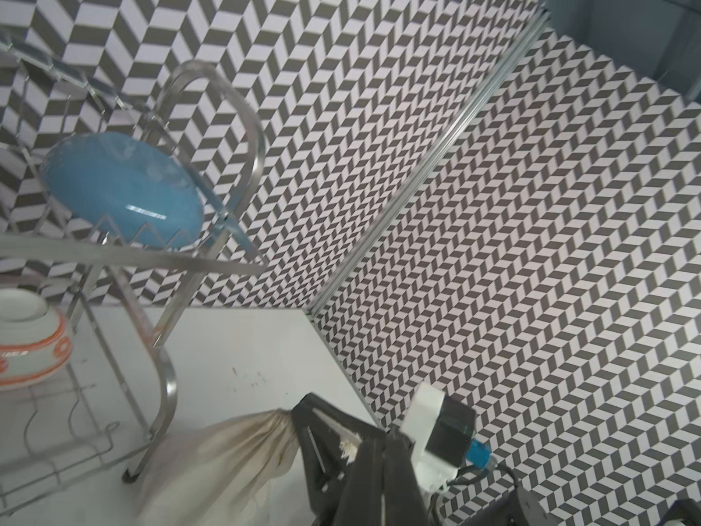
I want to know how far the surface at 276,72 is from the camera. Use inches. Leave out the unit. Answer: 18
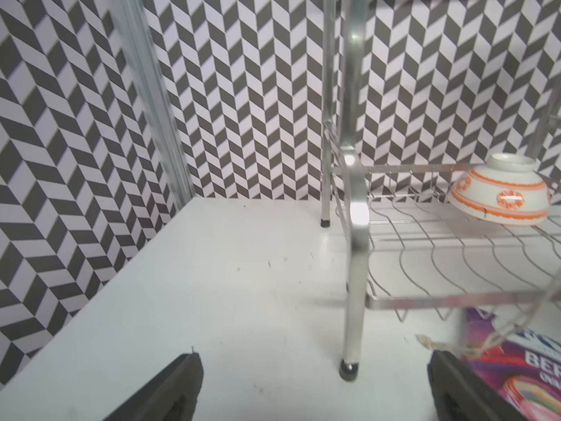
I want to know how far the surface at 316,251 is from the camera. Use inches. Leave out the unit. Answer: 14
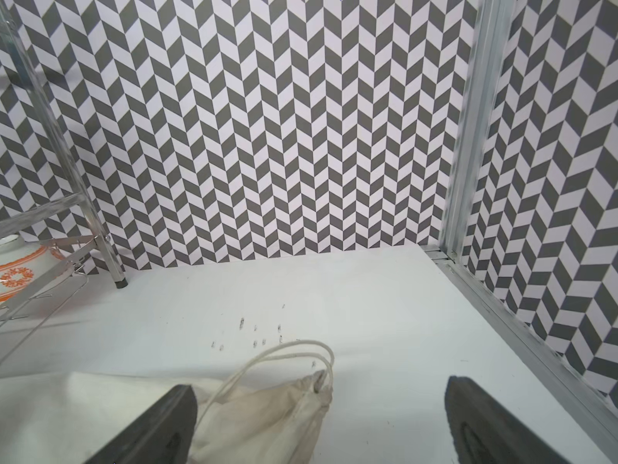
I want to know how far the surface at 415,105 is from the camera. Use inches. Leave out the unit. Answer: 17
